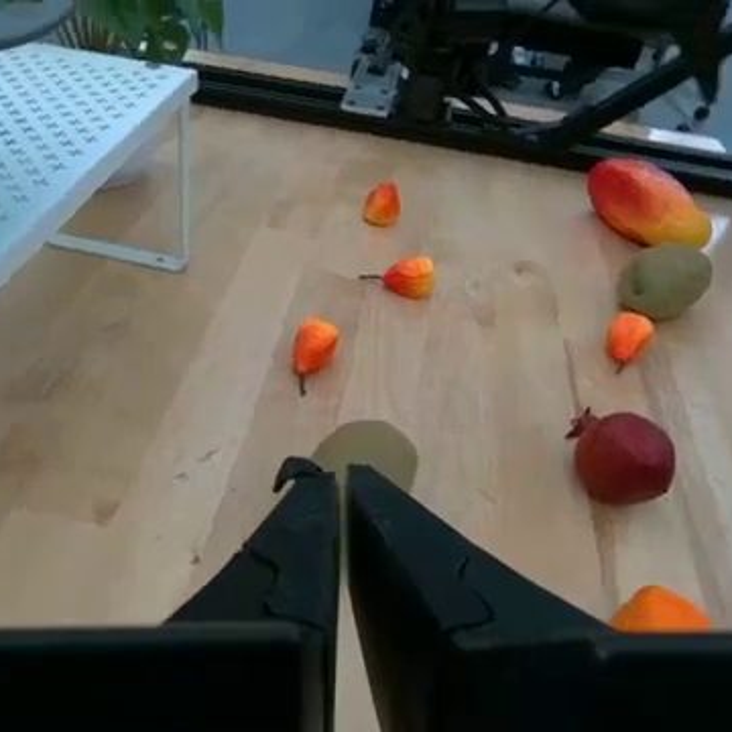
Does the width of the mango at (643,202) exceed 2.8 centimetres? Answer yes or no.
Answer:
yes
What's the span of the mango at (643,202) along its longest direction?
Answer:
Somewhere around 11.8 centimetres.
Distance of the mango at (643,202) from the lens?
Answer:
The depth is 55.1 centimetres.
